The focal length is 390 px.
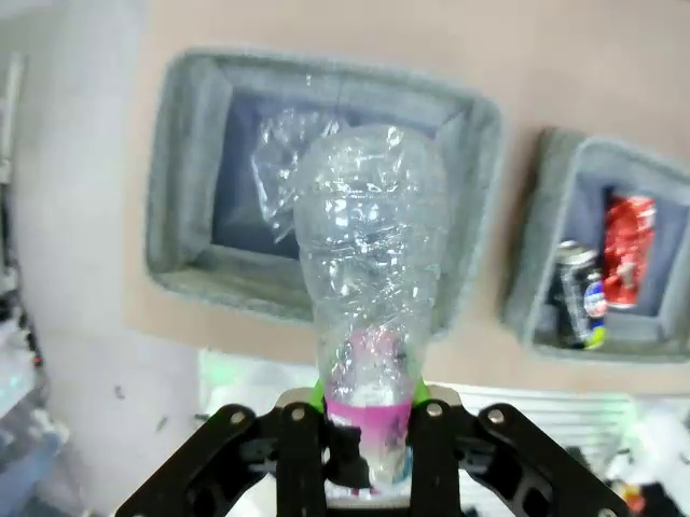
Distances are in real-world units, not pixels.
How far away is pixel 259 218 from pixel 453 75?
9.48 inches

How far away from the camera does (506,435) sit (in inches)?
3.71

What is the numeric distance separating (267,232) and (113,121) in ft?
4.13

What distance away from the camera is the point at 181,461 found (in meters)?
0.08

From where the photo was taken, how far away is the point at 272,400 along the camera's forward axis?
21.79 inches

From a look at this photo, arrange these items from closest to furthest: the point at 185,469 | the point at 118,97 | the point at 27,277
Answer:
1. the point at 185,469
2. the point at 118,97
3. the point at 27,277

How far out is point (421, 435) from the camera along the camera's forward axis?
0.10m

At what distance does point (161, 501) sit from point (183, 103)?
0.34 m

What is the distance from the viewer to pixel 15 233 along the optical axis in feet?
4.52

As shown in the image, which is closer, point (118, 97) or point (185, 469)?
point (185, 469)

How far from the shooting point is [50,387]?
164.1cm

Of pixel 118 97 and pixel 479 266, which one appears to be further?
pixel 118 97

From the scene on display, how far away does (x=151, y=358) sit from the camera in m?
1.51

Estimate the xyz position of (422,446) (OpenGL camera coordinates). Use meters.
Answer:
(0.019, -0.048, -0.094)

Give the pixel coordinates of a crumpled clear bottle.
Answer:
[369, 291]

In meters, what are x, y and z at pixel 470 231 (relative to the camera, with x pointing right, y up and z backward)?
(0.100, 0.027, -0.312)

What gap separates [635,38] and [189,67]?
0.48m

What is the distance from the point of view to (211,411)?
1.915 feet
